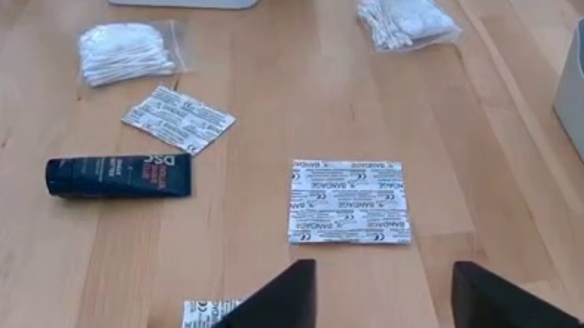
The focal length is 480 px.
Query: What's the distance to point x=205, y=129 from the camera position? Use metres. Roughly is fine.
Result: 0.44 m.
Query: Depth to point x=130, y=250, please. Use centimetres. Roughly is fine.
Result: 36 cm.
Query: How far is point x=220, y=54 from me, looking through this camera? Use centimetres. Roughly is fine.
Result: 52 cm.
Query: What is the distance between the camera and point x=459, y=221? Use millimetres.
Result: 353 mm.
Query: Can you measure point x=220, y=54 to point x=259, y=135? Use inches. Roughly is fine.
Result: 5 in.
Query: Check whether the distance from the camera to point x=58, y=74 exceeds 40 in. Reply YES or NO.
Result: NO.
